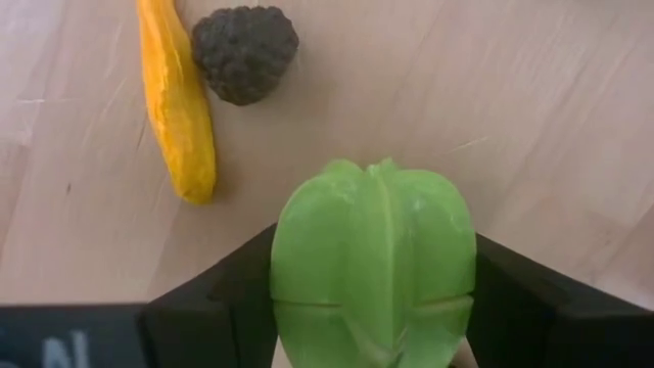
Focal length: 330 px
Operator: The green fruit near (373, 260) and point (484, 62): distance?
Robot: My estimate is 6.7 cm.
Operator: Please identify which of point (484, 62) and the green fruit near (373, 260) is nearest the camera.
Robot: It looks like the green fruit near (373, 260) is nearer.
Operator: what depth is point (433, 18) at
Robot: Approximately 9.2 cm.
Operator: At what distance from the camera does point (461, 350) appear?
Robot: Its depth is about 12.5 cm.
Operator: Along the viewing direction, how far away is point (552, 164)?
Robot: Roughly 10.6 cm.
Operator: Camera distance of point (562, 149)?
Robot: Somewhere near 10.5 cm.
Operator: depth of point (273, 14)
Robot: I'd say 7.8 cm.
